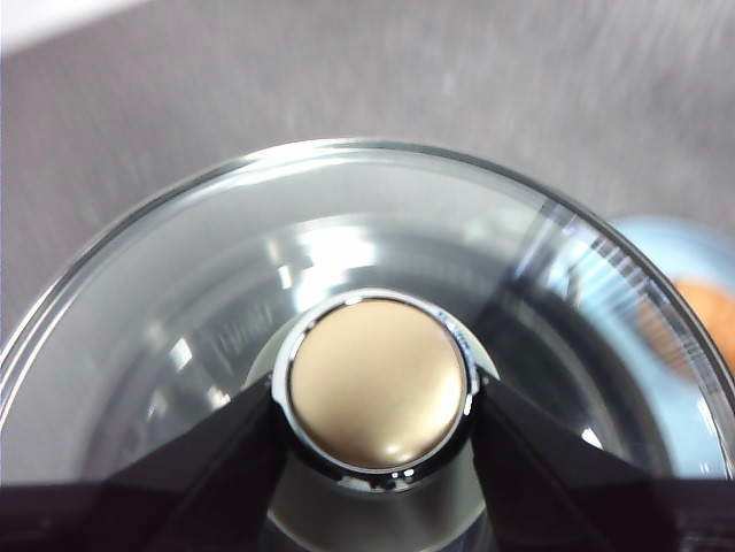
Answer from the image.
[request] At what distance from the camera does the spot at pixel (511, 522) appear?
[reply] 9.8 centimeters
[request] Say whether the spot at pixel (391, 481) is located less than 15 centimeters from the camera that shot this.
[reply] yes
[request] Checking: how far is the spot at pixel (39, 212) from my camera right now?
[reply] 42.3 centimeters
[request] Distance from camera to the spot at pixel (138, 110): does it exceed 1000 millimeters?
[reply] no
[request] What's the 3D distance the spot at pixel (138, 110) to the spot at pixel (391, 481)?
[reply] 48.0 centimeters
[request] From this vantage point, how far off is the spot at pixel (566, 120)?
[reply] 49.0 centimeters
